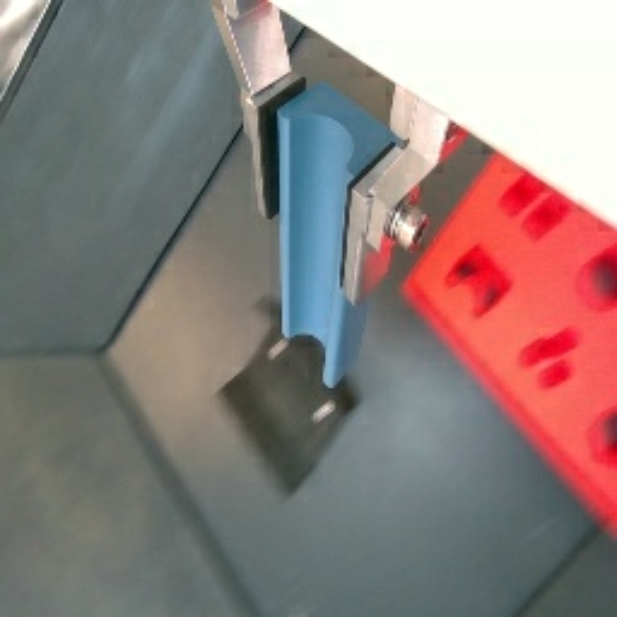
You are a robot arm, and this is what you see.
**Question:** Based on this photo, what's the distance between pixel x=184, y=447 and pixel x=468, y=574?
[A] 0.155 meters [B] 0.071 meters [C] 0.339 meters
**Answer:** [C]

**Question:** Along the viewing direction, how far away is pixel x=184, y=447?
[A] 0.478 meters [B] 0.783 meters
**Answer:** [A]

**Question:** Which lies at a shorter distance from the camera: pixel x=177, y=360 or pixel x=512, y=288?
[A] pixel x=177, y=360 [B] pixel x=512, y=288
**Answer:** [B]

**Question:** Looking at this photo, is pixel x=468, y=574 farther from the camera than pixel x=75, y=186?
[A] No [B] Yes
**Answer:** [A]

**Question:** Between pixel x=555, y=574 and pixel x=102, y=61, which is further from where the shot was taken?
[A] pixel x=102, y=61 [B] pixel x=555, y=574
**Answer:** [A]

**Question:** Estimate the true distance between pixel x=555, y=574 and pixel x=75, y=186.
[A] 0.596 meters [B] 0.326 meters
**Answer:** [A]

**Question:** how far between pixel x=512, y=288 and pixel x=102, y=61
[A] 0.243 meters [B] 0.462 meters
**Answer:** [B]

